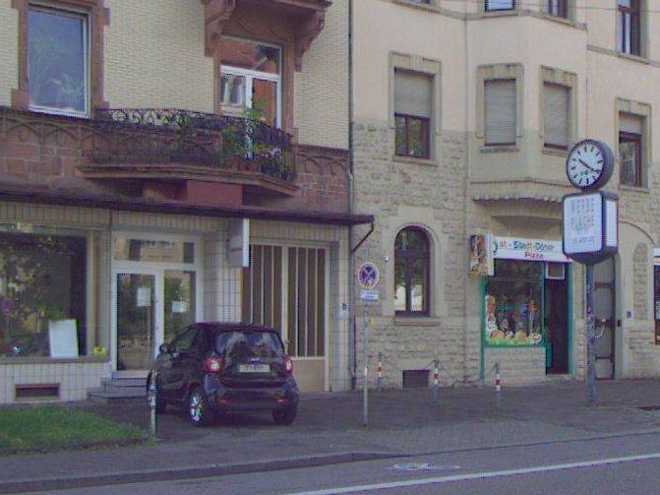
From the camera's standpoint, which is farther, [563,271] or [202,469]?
[563,271]

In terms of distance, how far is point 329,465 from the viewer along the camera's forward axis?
428 inches

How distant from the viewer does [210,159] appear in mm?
19457

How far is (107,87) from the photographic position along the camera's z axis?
60.4 feet

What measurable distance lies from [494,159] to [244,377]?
1061 centimetres

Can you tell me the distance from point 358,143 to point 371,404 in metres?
6.72

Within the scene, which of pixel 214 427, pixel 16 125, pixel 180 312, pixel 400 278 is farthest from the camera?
pixel 400 278

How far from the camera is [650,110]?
27.4 meters

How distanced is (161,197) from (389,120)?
645cm

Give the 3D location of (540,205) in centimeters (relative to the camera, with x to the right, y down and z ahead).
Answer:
(516, -99, 2378)

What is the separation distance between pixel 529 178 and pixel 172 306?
881cm

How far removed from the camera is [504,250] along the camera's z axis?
77.3ft

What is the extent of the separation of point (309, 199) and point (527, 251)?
640cm

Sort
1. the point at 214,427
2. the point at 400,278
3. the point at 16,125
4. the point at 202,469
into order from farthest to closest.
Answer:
the point at 400,278
the point at 16,125
the point at 214,427
the point at 202,469

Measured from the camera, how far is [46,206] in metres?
17.6

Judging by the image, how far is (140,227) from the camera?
19.2 m

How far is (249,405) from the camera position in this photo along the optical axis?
15.1 m

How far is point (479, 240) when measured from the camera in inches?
890

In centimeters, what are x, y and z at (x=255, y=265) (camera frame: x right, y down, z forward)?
(-157, 36, 2027)

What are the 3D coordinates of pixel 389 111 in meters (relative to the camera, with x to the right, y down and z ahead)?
(1.34, -2.96, 22.24)

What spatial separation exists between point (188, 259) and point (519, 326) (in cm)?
884

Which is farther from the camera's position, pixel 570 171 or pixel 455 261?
pixel 455 261

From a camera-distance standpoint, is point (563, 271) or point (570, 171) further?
point (563, 271)
